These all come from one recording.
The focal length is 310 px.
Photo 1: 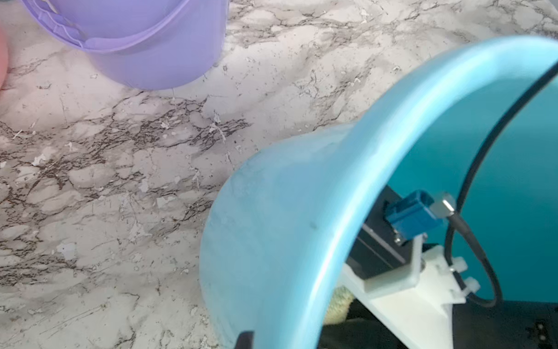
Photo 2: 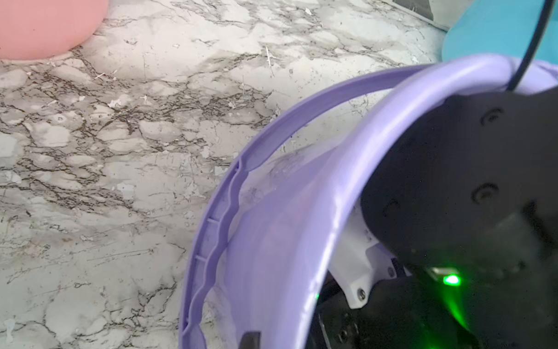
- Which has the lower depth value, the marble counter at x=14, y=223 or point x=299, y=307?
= point x=299, y=307
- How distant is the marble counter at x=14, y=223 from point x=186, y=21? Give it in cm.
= 26.4
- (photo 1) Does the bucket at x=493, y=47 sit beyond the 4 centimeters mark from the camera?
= Yes.
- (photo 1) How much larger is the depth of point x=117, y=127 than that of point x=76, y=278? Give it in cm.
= 5.0
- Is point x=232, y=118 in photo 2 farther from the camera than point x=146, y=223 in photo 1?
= Yes.
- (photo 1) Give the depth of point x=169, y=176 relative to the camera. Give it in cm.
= 30.1
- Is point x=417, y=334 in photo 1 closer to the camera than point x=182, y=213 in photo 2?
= Yes.
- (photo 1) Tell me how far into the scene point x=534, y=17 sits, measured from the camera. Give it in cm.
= 49.2
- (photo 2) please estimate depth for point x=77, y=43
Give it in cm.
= 30.0
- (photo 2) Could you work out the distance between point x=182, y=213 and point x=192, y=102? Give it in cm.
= 11.5
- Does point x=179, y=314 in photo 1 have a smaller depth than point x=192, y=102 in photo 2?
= Yes.
